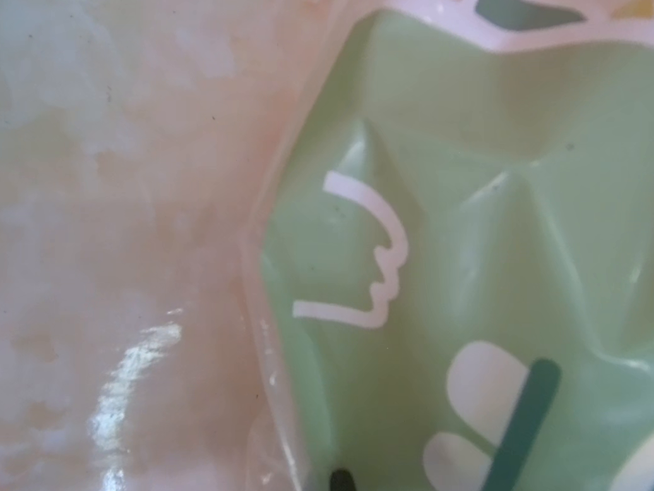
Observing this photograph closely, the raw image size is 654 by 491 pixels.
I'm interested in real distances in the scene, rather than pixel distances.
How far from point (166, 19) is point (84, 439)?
0.399ft

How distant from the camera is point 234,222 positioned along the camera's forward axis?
136 mm

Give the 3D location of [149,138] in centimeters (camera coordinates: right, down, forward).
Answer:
(-5.5, -3.1, 13.3)

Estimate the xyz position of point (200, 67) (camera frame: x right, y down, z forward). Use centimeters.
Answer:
(-4.1, -5.3, 13.8)

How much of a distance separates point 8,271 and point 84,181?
0.102 feet

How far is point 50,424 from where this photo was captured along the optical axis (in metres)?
0.119

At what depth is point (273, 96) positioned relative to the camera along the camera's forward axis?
0.468ft

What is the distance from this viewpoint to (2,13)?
0.126 metres

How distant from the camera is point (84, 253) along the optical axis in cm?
12.5

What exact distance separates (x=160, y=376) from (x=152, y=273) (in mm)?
29

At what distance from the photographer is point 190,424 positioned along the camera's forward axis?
128mm

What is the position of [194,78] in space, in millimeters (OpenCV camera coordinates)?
(-43, -50, 137)

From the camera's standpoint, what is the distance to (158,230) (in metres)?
0.131

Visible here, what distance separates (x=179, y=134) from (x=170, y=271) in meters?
0.040

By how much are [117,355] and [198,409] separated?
0.092 ft

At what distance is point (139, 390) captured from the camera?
0.411 ft

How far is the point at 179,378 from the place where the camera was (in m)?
0.128

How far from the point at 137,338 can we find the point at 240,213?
1.84 inches
